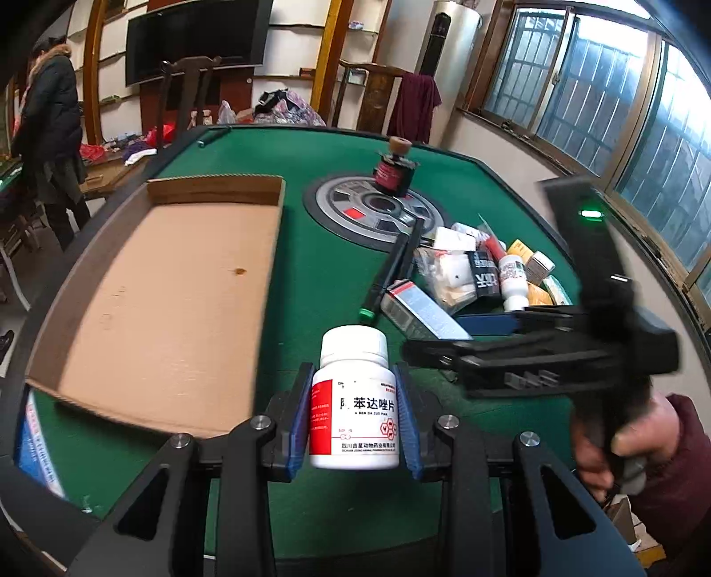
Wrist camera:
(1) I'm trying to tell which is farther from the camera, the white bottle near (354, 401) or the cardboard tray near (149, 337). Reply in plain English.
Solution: The cardboard tray.
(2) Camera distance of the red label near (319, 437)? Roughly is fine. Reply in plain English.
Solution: Somewhere near 3in.
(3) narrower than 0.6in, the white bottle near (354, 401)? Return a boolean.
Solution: false
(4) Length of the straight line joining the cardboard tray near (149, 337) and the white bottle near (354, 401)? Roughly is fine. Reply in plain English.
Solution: 7in
